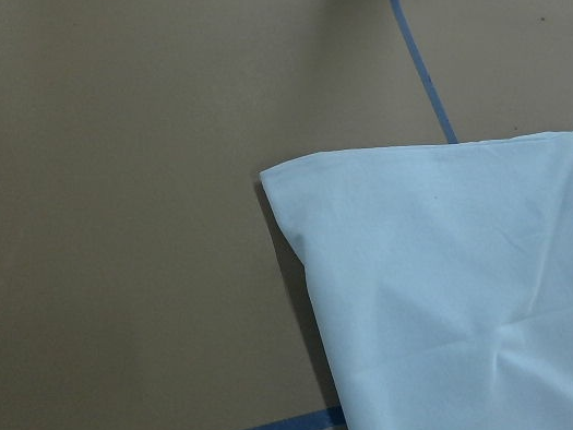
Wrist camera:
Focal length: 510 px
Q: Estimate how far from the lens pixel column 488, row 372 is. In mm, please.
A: 322
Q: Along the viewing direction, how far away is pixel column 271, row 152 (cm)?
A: 35.3
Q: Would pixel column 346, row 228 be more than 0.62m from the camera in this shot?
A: No.
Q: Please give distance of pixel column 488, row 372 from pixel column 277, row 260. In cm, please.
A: 15.1
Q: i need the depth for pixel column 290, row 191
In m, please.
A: 0.334
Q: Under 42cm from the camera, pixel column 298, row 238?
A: Yes.
